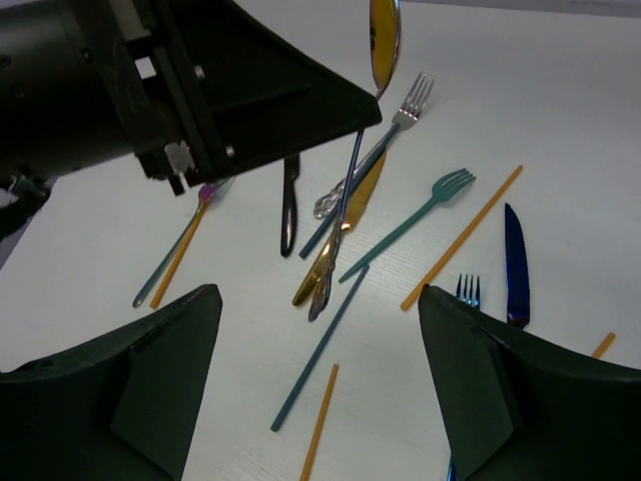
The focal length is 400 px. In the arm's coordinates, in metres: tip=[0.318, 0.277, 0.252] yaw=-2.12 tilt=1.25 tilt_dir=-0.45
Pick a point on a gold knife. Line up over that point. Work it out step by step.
Gold knife: at (359, 199)
Where the gripper would land: (399, 356)
Error right in the picture ≈ -0.030 m
Error up in the picture ≈ 0.167 m
Picture right, in the arm's axes = (cos(yaw), sin(yaw)) = (cos(-2.12), sin(-2.12)) = (-0.522, -0.853)
Picture up, in the arm's axes = (-sin(yaw), cos(yaw)) = (0.853, -0.522)
Move = error right × picture right + error up × picture up = -0.030 × (-0.522, -0.853) + 0.167 × (0.853, -0.522) = (0.158, -0.062) m
Goal = tip + move = (0.318, 0.277) + (0.158, -0.062) = (0.476, 0.215) m
Length of the move = √(0.158² + (-0.062)²) = 0.170 m
Already lined up (within 0.02 m)? 0.170 ≥ 0.02, so no
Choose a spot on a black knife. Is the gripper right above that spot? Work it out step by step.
Black knife: at (287, 212)
Where the gripper would land: (399, 356)
Error right in the picture ≈ -0.114 m
Error up in the picture ≈ 0.161 m
Picture right, in the arm's axes = (cos(yaw), sin(yaw)) = (cos(-2.12), sin(-2.12)) = (-0.522, -0.853)
Picture up, in the arm's axes = (-sin(yaw), cos(yaw)) = (0.853, -0.522)
Move = error right × picture right + error up × picture up = -0.114 × (-0.522, -0.853) + 0.161 × (0.853, -0.522) = (0.197, 0.013) m
Goal = tip + move = (0.318, 0.277) + (0.197, 0.013) = (0.515, 0.290) m
Length of the move = √(0.197² + 0.013²) = 0.197 m
Lined up (within 0.02 m)? 0.197 ≥ 0.02, so no
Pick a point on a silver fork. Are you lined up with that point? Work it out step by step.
Silver fork: at (408, 114)
Where the gripper would land: (399, 356)
Error right in the picture ≈ 0.031 m
Error up in the picture ≈ 0.265 m
Picture right, in the arm's axes = (cos(yaw), sin(yaw)) = (cos(-2.12), sin(-2.12)) = (-0.522, -0.853)
Picture up, in the arm's axes = (-sin(yaw), cos(yaw)) = (0.853, -0.522)
Move = error right × picture right + error up × picture up = 0.031 × (-0.522, -0.853) + 0.265 × (0.853, -0.522) = (0.210, -0.165) m
Goal = tip + move = (0.318, 0.277) + (0.210, -0.165) = (0.528, 0.112) m
Length of the move = √(0.210² + (-0.165)²) = 0.267 m
Lined up (within 0.02 m)? 0.267 ≥ 0.02, so no
